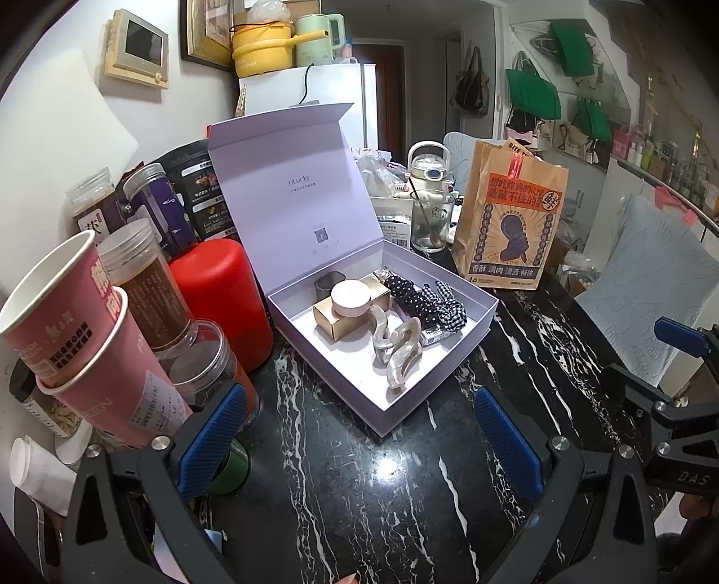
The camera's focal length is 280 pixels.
(1) The open lilac gift box at 468,335 lands on which side, right or left, if the image is flipped top-to-bottom?
1: left
2: right
Solution: 2: right
(2) Scanning the picture right to left like Arabic text, which would you reach first, the pink round jar or the red canister?
1: the pink round jar
2: the red canister
Solution: 1: the pink round jar
